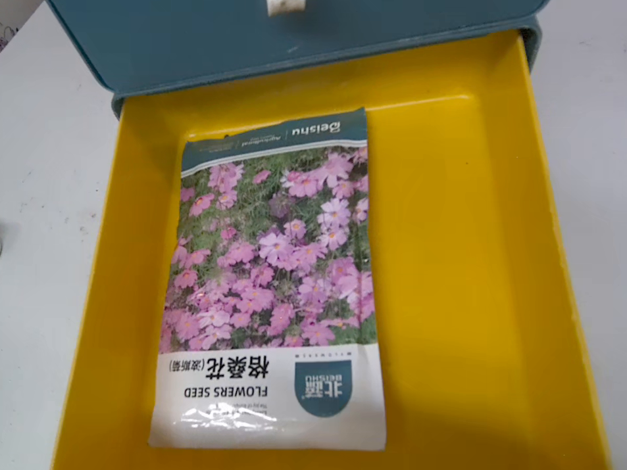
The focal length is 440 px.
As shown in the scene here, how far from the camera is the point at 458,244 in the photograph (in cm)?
22.1

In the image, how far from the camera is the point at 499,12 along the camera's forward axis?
0.602 feet

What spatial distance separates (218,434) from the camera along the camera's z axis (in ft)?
0.63

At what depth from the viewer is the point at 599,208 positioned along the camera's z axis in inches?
12.34

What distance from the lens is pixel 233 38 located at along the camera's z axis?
185 mm

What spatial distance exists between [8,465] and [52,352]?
0.08 m

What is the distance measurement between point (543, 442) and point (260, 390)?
0.370 feet

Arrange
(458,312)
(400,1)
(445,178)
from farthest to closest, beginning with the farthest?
1. (445,178)
2. (458,312)
3. (400,1)

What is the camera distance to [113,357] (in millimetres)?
188

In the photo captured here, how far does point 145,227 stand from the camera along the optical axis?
0.738 feet

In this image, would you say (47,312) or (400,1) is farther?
(47,312)

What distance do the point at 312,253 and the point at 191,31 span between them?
0.346 feet

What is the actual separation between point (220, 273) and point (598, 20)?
0.38 metres

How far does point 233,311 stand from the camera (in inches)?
8.45

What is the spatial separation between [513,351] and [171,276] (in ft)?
0.55

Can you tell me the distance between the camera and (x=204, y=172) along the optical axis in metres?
0.25

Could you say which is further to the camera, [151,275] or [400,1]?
[151,275]

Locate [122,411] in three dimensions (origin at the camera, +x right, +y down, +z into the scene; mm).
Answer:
(-88, 76, 188)

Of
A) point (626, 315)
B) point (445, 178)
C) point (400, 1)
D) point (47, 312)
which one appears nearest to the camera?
point (400, 1)

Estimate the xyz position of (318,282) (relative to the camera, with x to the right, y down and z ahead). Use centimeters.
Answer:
(0.1, 2.2, 21.3)

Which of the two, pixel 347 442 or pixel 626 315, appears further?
pixel 626 315

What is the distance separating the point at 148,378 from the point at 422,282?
0.14 meters

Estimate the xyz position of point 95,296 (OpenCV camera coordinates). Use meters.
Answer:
(-0.096, 0.025, 0.182)
